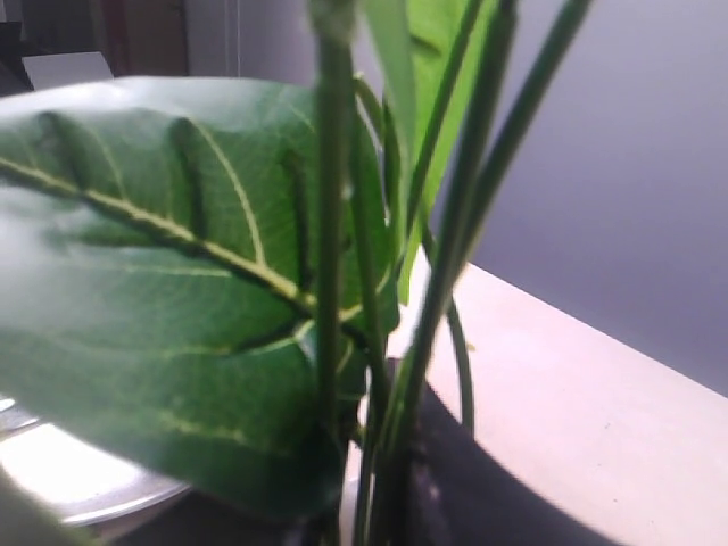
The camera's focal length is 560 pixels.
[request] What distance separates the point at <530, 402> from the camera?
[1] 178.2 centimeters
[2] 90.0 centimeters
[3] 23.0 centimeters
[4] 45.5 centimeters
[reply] 4
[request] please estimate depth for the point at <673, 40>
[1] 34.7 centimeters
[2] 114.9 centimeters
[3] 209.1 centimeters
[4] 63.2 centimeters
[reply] 4
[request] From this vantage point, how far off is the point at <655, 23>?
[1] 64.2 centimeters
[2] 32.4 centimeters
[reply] 1
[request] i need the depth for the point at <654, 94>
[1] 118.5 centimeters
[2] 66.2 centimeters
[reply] 2
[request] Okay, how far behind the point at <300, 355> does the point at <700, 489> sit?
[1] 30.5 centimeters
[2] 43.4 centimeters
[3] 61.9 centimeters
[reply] 1
